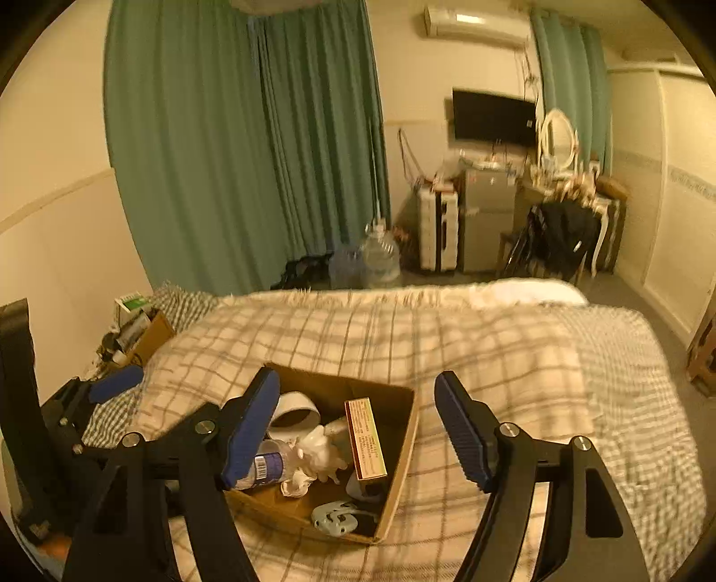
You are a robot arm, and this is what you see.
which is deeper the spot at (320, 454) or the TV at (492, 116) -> The TV
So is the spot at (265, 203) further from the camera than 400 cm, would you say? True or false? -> False
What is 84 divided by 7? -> 12
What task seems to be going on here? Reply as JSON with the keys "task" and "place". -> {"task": "picking up or sorting items in a cardboard box", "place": "on a bed"}
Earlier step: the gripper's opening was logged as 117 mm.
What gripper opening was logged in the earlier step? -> 117 mm
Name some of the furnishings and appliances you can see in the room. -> Bed, curtains, air conditioner, TV, fridge, oval mirror
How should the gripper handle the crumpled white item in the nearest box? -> Pinch it gently and lift it straight up
